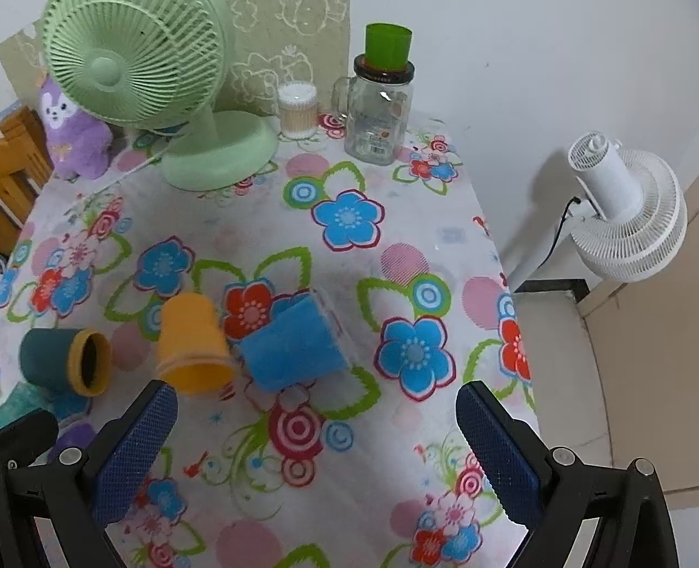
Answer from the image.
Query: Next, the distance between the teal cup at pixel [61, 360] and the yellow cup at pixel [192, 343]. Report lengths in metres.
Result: 0.149
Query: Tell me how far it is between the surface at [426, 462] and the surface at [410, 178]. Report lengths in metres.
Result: 0.347
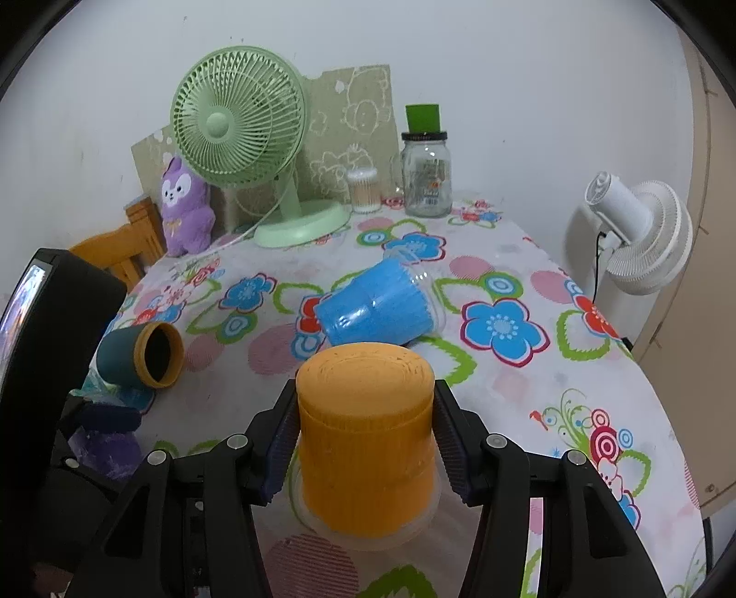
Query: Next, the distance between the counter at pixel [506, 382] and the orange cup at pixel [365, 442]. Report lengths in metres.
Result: 0.140
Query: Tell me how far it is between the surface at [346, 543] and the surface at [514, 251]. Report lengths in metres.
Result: 0.359
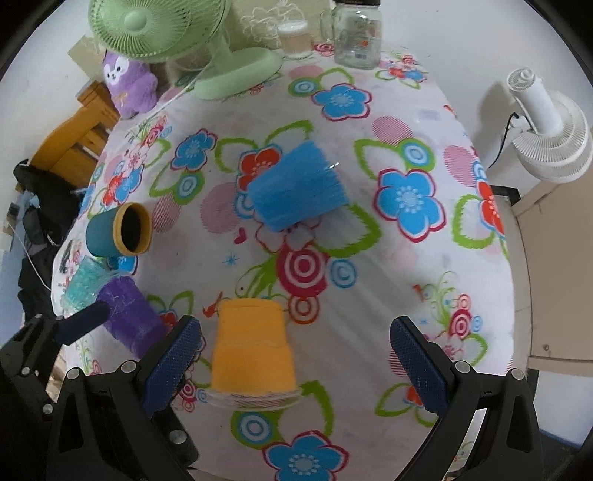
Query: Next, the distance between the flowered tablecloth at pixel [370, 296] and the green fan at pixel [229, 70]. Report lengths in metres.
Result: 0.427
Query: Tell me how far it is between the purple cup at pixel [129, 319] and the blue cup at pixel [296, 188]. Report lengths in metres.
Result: 0.202
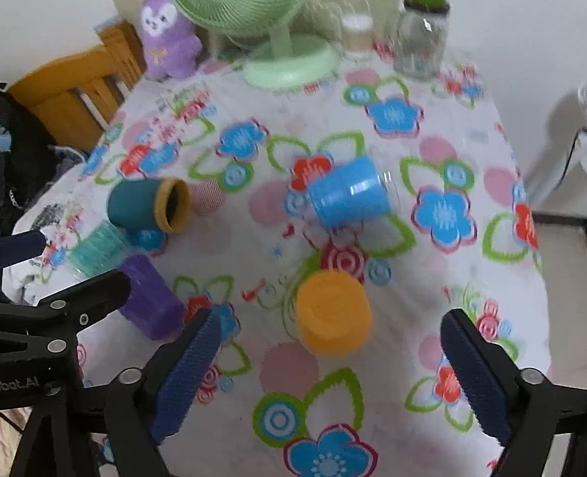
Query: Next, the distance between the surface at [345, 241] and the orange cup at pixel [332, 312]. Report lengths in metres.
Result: 0.125
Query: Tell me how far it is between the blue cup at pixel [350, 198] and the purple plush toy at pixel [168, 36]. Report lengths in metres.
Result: 0.480
